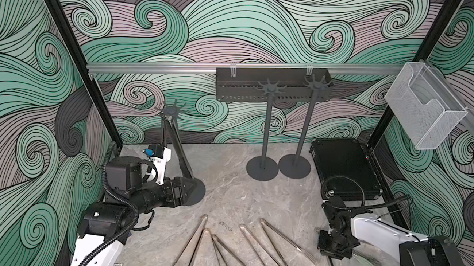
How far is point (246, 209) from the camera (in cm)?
102.0
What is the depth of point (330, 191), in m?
1.006
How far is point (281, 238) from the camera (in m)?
0.939
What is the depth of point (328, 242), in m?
0.808
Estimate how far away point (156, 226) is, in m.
0.976
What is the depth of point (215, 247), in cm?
90.1
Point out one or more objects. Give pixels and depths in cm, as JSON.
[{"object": "right steel tongs", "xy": [245, 237], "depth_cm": 94.1}, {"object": "centre steel tongs", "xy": [226, 257], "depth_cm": 89.7}]
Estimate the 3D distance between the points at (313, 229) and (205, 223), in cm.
39.6
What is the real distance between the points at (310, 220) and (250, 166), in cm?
34.1
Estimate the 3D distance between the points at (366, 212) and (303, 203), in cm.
36.8
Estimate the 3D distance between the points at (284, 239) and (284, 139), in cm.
51.0
